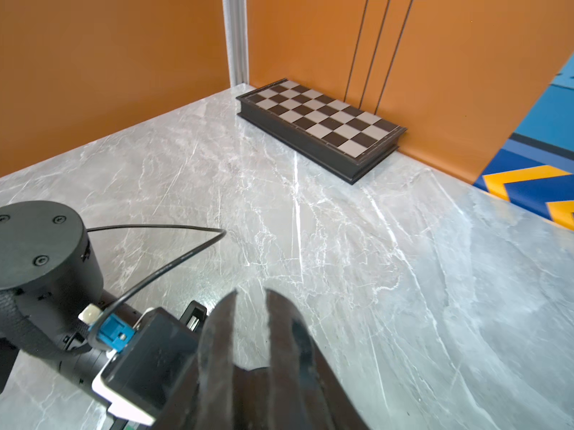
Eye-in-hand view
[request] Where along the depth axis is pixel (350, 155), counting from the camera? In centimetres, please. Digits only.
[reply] 40.4
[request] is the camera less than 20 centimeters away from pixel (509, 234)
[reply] No
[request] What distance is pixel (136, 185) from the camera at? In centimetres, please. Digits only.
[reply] 38.0
